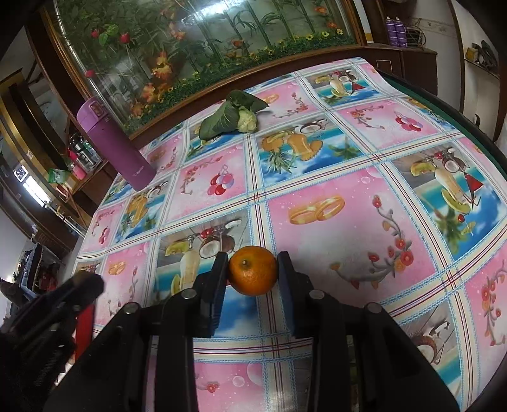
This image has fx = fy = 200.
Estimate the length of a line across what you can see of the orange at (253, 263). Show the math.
True size ≈ 3.0 cm
Opposite edges: (253, 245), (253, 296)
Size in pixels = 296 − 245 = 51 px
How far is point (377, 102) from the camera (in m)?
0.25
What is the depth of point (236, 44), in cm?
85.2
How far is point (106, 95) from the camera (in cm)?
93.2
